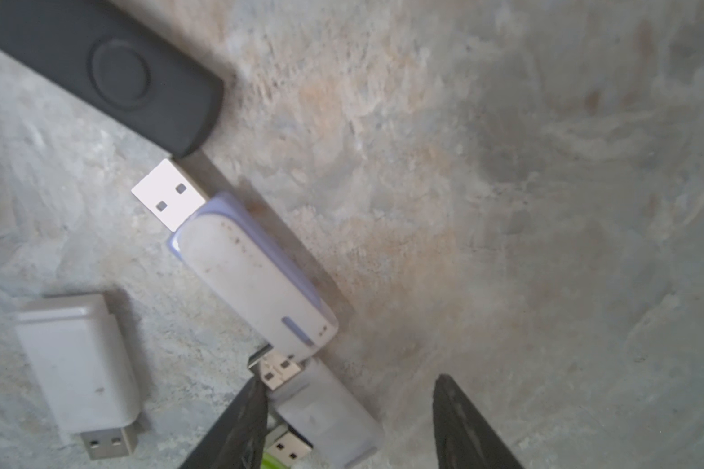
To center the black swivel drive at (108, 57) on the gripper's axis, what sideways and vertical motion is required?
To center the black swivel drive at (108, 57) on the tool axis, the gripper moves 2.0 inches to the left and 3.4 inches up.
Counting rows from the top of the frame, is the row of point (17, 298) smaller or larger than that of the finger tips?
The row number is smaller for point (17, 298).
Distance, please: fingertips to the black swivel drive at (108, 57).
The fingertips are 4.0 inches from the black swivel drive at (108, 57).
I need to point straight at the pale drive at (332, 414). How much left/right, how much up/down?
Move 0.2 inches to the left and 0.5 inches down.
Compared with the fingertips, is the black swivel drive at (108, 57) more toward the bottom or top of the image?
The black swivel drive at (108, 57) is closer to the top edge than the fingertips.
